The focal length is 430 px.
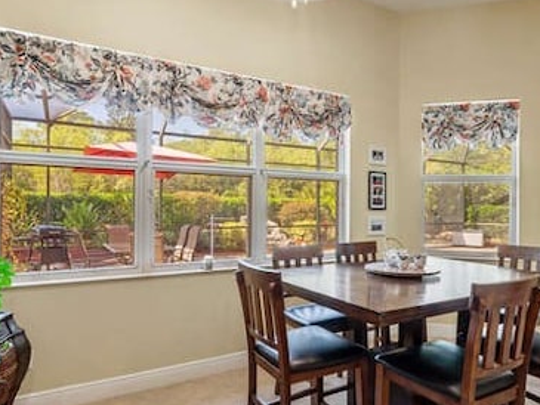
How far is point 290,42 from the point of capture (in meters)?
3.43

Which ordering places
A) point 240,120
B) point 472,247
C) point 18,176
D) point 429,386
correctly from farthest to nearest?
point 472,247, point 240,120, point 18,176, point 429,386

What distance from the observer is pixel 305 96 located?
3.45 metres

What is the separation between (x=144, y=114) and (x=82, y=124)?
0.39m

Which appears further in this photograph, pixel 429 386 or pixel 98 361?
pixel 98 361

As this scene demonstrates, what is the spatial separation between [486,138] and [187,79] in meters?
2.63

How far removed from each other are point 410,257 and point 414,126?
6.22 feet

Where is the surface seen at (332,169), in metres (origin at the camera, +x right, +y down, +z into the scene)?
(0.54, -0.29, 3.74)

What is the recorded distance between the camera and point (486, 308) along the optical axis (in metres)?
1.48

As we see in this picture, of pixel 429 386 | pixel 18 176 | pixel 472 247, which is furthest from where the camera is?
pixel 472 247

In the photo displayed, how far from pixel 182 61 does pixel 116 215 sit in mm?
1134

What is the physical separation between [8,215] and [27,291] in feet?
1.50

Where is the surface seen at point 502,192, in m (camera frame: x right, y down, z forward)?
(2.10, -0.09, 3.83)

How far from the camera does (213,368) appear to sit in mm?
3066

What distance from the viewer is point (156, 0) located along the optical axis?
2.89 meters

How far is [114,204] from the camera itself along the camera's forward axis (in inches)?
111

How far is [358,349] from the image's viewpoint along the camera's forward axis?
196 cm

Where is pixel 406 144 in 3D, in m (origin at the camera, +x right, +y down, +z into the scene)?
(1.28, -0.55, 3.99)

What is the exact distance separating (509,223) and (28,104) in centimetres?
386

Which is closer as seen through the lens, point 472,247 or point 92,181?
point 92,181

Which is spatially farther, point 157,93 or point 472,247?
point 472,247

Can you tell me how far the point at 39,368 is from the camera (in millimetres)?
2513

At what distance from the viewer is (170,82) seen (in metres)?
2.89
